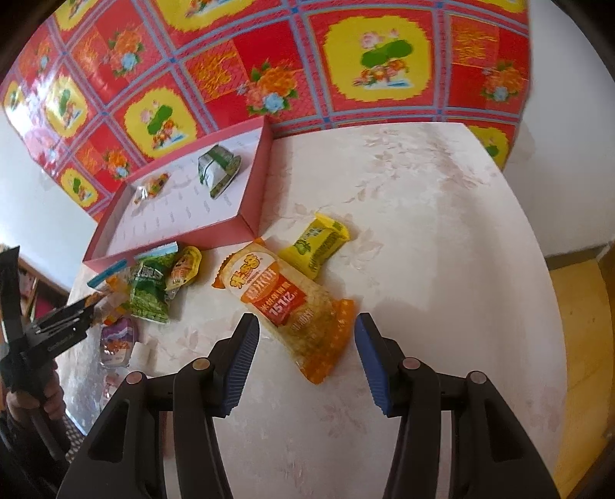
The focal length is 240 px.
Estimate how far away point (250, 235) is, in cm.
18.4
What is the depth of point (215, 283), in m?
0.161
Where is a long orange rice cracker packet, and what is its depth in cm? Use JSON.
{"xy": [312, 324], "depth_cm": 12.9}
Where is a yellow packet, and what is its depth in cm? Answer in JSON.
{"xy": [325, 234], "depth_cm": 15.6}
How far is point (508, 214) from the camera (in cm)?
13.8
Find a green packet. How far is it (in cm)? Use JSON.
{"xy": [154, 264], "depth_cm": 16.6}
